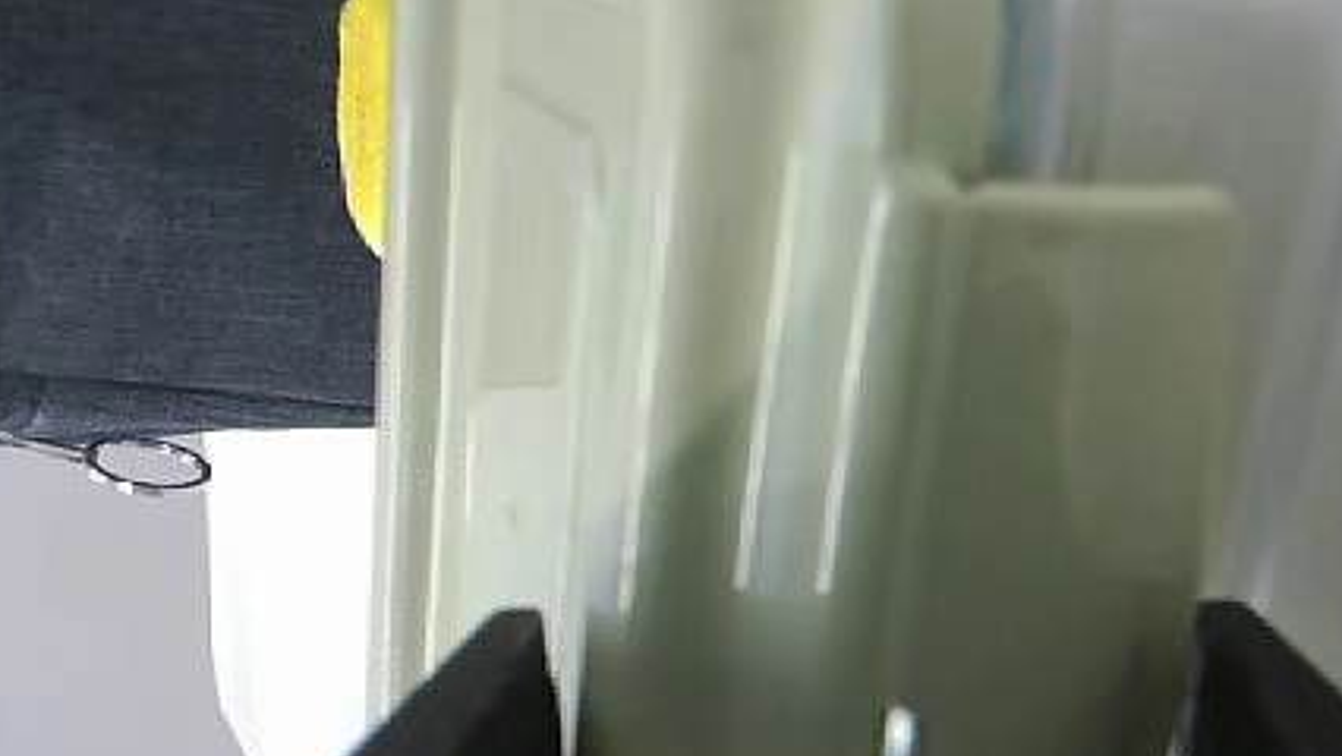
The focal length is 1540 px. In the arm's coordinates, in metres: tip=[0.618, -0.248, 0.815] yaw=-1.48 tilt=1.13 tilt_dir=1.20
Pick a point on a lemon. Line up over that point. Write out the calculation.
Lemon: pixel (360, 83)
Going straight down, the gripper lands at: (1228, 665)
Gap right in the image ≈ -0.160 m
Gap up in the image ≈ 0.076 m
Image right, in the arm's axes = (cos(yaw), sin(yaw)) = (cos(-1.48), sin(-1.48)) = (0.091, -0.996)
Image up, in the arm's axes = (-sin(yaw), cos(yaw)) = (0.996, 0.091)
Move = gap right * image right + gap up * image up = -0.160 * (0.091, -0.996) + 0.076 * (0.996, 0.091) = (0.061, 0.166) m
Goal = tip + move = (0.618, -0.248) + (0.061, 0.166) = (0.679, -0.082) m
Distance to move = sqrt(0.061^2 + 0.166^2) = 0.177 m
Lined up before the move (within 0.02 m)? 0.177 >= 0.02, so no
